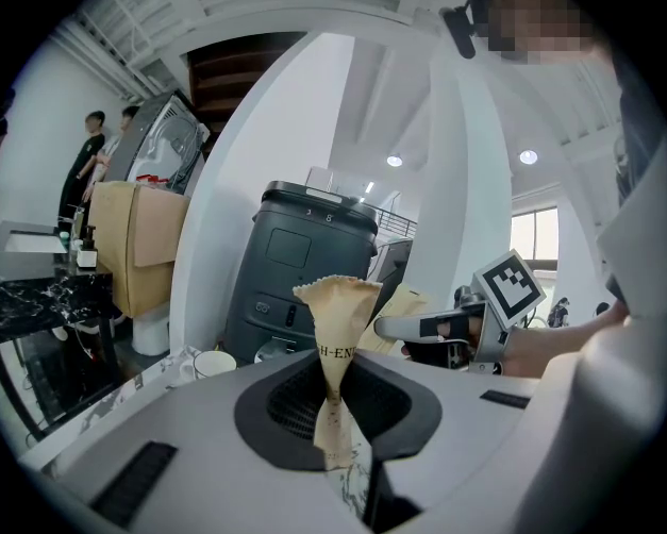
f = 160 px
Give the pixel coordinates of a dark grey machine. (310,262)
Could you estimate how far the spot at pixel (353,177) is from the camera? 519.0 cm
